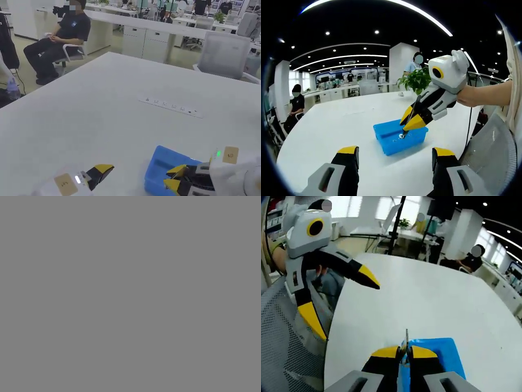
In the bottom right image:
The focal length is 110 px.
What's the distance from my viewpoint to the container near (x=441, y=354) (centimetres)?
The depth is 21.3 centimetres.
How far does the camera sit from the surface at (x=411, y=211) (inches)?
The camera is 118.6 inches from the surface at (x=411, y=211).
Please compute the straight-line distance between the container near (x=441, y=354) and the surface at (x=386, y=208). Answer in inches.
Roughly 164.3 inches.
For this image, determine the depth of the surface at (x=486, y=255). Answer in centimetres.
Roughly 348.5 centimetres from the viewpoint.
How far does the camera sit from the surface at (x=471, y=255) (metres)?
Approximately 1.533 metres.
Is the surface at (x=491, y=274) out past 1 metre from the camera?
Yes.
